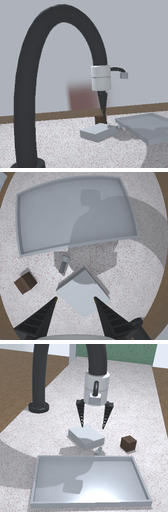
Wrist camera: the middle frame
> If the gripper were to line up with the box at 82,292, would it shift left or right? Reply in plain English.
The side of the gripper that the box at 82,292 is on is the right.
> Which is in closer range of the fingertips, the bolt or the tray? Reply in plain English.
The fingertips lie closer to one of the bolt and the tray: the bolt.
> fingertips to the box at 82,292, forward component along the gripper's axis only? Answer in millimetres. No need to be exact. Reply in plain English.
Along the gripper's pointing direction, the box at 82,292 lies ahead of the fingertips by 39 mm.
